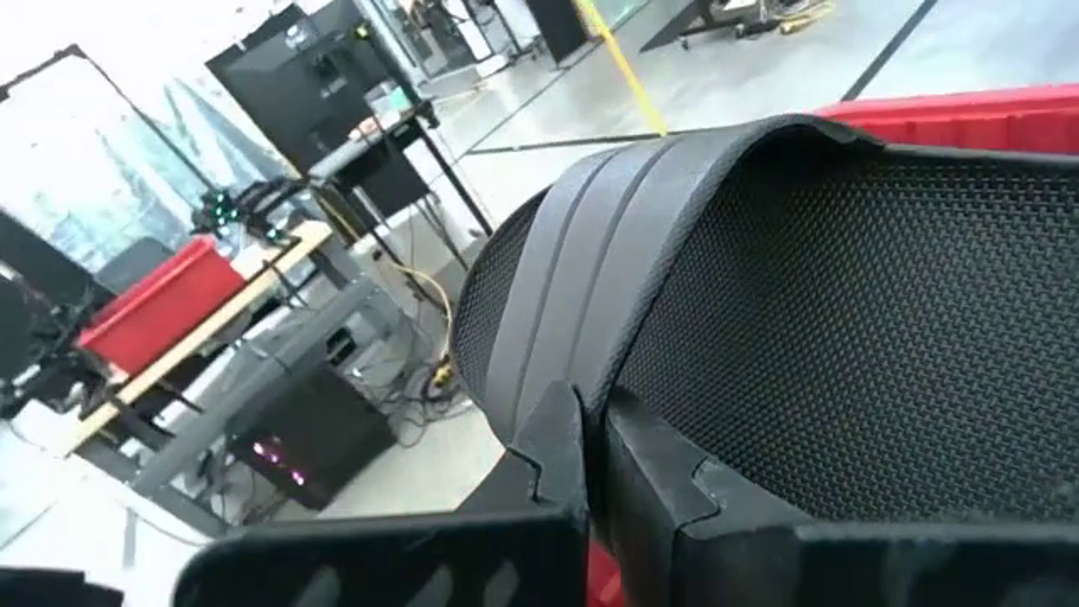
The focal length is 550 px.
In a 1x2 grid whose cells are indexed by decreasing x, which cell contains the black wide-strap slide, column 0 or column 1?
column 0
Which way should a virtual pan shift the view, right or left, so that the black wide-strap slide drifts toward the centre?
right
